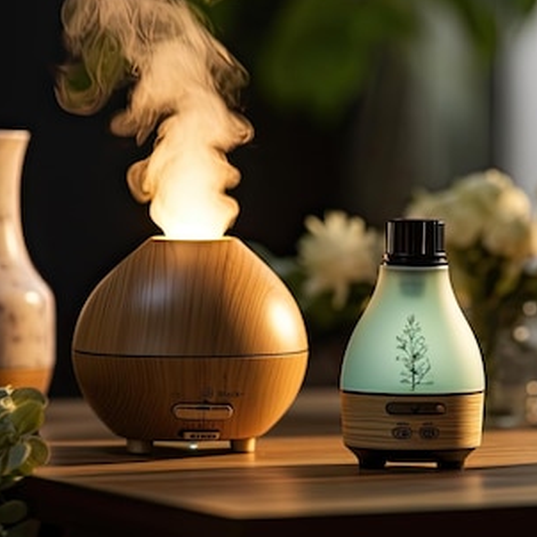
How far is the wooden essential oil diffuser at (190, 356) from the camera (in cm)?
164.1
